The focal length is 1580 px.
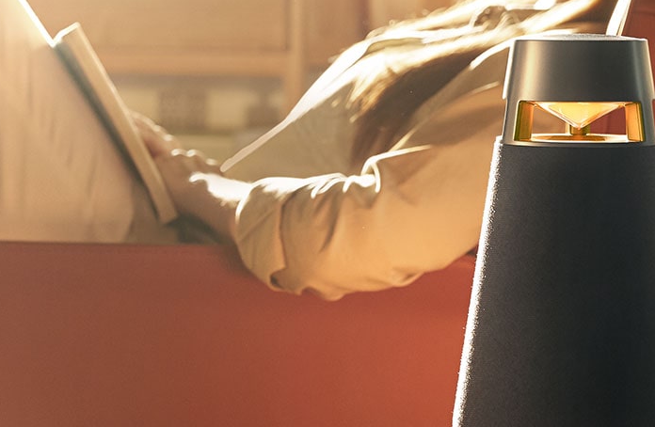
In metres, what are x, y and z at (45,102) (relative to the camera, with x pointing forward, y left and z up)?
(1.49, 0.27, 0.11)

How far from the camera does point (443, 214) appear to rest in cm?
128

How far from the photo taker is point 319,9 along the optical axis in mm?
3360

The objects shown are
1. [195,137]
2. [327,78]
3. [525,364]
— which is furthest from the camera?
[195,137]

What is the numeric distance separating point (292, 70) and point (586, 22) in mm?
1892

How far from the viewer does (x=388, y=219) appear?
49.8 inches

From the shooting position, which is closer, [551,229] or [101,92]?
[551,229]

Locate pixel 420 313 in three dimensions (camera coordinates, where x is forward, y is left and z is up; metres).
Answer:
(1.32, -0.08, -0.08)

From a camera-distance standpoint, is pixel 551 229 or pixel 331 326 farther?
pixel 331 326

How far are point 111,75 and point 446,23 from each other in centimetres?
170

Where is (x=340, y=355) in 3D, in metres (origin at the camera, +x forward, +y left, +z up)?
(1.32, -0.01, -0.12)

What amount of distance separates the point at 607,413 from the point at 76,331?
0.57 m

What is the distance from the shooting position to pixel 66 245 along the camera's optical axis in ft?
4.29

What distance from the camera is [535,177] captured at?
2.94 feet

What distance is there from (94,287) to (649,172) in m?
0.56

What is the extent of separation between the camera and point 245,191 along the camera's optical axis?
61.3 inches

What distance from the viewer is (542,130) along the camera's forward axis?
2.11 meters

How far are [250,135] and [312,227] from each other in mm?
2189

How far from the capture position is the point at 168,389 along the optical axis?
131 centimetres

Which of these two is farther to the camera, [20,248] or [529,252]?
[20,248]

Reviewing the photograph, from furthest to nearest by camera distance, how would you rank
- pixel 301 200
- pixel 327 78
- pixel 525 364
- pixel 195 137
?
pixel 195 137 → pixel 327 78 → pixel 301 200 → pixel 525 364

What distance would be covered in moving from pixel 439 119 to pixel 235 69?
2.09 metres

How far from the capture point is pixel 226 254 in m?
1.31
